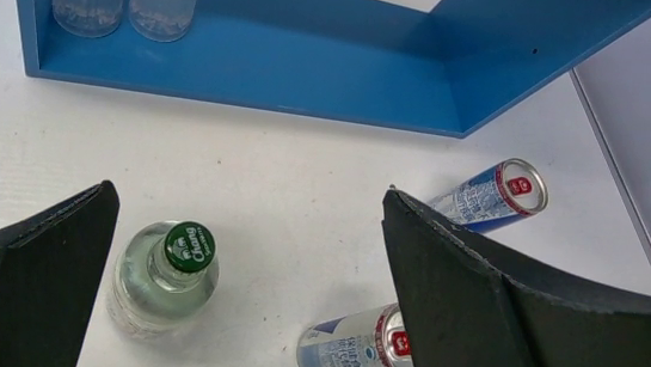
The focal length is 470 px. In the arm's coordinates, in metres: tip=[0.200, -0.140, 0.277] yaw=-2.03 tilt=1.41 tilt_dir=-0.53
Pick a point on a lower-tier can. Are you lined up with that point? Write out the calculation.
Lower-tier can: pixel (355, 352)
Where the gripper would land, going straight down: (169, 277)
Gap right in the picture ≈ 0.143 m
Gap up in the picture ≈ -0.024 m
Picture right, in the arm's axes = (cos(yaw), sin(yaw)) = (cos(-2.03), sin(-2.03)) = (-0.443, -0.896)
Picture up, in the arm's axes = (-sin(yaw), cos(yaw)) = (0.896, -0.443)
Move = gap right × picture right + gap up × picture up = 0.143 × (-0.443, -0.896) + (-0.024) × (0.896, -0.443) = (-0.085, -0.117) m
Goal = tip + move = (0.200, -0.140) + (-0.085, -0.117) = (0.115, -0.257) m
Length of the move = √((-0.085)² + (-0.117)²) = 0.145 m
Lined up (within 0.02 m)? 0.145 ≥ 0.02, so no
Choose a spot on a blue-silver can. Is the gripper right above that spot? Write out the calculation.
Blue-silver can: pixel (505, 194)
Where the gripper would land, going straight down: (169, 277)
Gap right in the picture ≈ 0.279 m
Gap up in the picture ≈ 0.102 m
Picture right, in the arm's axes = (cos(yaw), sin(yaw)) = (cos(-2.03), sin(-2.03)) = (-0.443, -0.896)
Picture up, in the arm's axes = (-sin(yaw), cos(yaw)) = (0.896, -0.443)
Move = gap right × picture right + gap up × picture up = 0.279 × (-0.443, -0.896) + 0.102 × (0.896, -0.443) = (-0.032, -0.295) m
Goal = tip + move = (0.200, -0.140) + (-0.032, -0.295) = (0.168, -0.435) m
Length of the move = √((-0.032)² + (-0.295)²) = 0.297 m
Lined up (within 0.02 m)? 0.297 ≥ 0.02, so no
